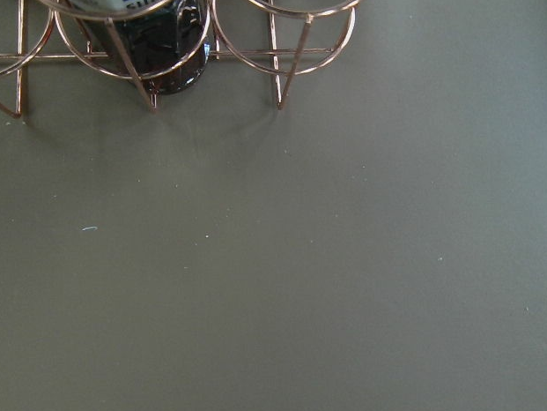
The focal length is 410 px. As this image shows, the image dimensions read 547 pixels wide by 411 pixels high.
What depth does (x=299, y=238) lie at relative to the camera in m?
0.290

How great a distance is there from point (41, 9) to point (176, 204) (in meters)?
0.171

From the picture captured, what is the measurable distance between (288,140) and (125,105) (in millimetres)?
118

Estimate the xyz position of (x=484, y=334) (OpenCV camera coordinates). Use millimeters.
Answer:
(153, 93, 294)

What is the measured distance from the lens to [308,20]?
0.193m

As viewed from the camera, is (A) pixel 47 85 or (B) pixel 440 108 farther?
(B) pixel 440 108

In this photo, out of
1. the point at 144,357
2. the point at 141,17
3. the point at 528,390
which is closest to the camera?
the point at 141,17

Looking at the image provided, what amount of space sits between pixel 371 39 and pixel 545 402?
0.976ft

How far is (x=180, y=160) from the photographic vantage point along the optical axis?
11.37 inches

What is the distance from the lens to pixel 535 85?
0.326 meters

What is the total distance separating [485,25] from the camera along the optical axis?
32.8 cm

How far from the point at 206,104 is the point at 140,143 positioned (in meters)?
0.054

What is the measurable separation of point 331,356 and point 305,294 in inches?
1.81

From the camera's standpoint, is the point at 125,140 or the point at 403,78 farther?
the point at 403,78

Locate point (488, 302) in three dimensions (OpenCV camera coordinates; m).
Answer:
(0.157, 0.070, 0.298)

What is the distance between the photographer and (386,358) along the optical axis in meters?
0.285

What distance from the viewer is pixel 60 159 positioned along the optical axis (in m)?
0.281

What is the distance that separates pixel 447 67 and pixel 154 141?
9.07 inches

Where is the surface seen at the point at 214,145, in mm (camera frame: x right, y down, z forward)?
(-42, -43, 293)

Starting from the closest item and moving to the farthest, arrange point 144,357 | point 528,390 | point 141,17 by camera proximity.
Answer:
point 141,17 → point 144,357 → point 528,390

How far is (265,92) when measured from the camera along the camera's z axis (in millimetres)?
301

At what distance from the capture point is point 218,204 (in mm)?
287

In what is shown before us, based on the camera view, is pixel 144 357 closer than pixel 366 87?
Yes
